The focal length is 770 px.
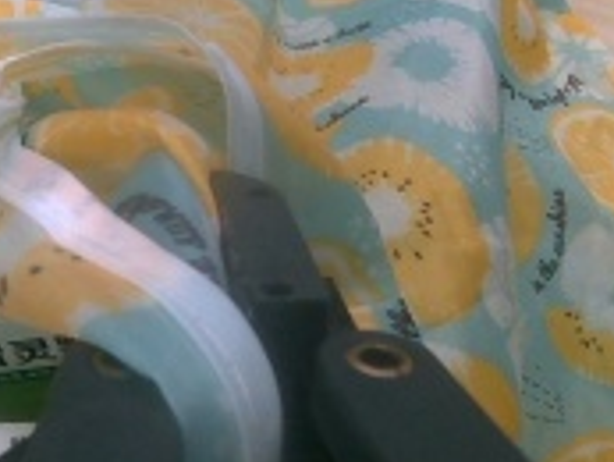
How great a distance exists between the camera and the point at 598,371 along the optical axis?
24.3 cm

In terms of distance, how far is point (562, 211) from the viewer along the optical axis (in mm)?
263

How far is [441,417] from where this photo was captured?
68 mm

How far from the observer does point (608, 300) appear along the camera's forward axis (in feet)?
0.83

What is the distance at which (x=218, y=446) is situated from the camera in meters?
0.07

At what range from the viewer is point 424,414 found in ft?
0.22

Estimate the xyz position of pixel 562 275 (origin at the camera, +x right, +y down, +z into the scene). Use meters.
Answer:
(0.074, 0.013, 0.253)

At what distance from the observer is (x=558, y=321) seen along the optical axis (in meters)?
0.25

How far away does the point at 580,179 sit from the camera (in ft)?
0.88

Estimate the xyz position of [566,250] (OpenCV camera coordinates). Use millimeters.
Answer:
(76, 5, 257)

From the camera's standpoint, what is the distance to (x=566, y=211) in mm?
263
